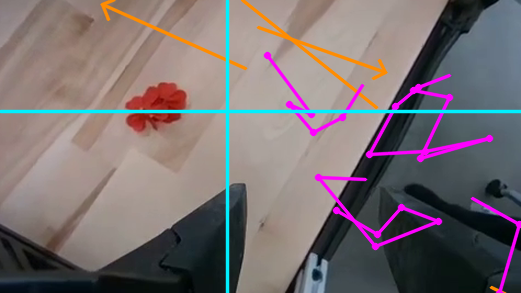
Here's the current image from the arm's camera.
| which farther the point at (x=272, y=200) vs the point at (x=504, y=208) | the point at (x=504, y=208) |
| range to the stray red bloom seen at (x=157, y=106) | 311 millimeters |
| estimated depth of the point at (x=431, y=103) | 1266 millimeters |
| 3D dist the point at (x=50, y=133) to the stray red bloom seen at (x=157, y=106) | 89 millimeters |
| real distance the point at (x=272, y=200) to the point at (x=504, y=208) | 1312 millimeters |
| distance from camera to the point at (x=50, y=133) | 307 millimeters |
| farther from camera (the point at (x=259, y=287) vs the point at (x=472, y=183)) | the point at (x=472, y=183) |
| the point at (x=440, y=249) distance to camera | 71 millimeters |
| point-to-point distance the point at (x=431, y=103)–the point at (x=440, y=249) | 1347 millimeters |
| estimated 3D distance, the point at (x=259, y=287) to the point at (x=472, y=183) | 1234 millimeters |
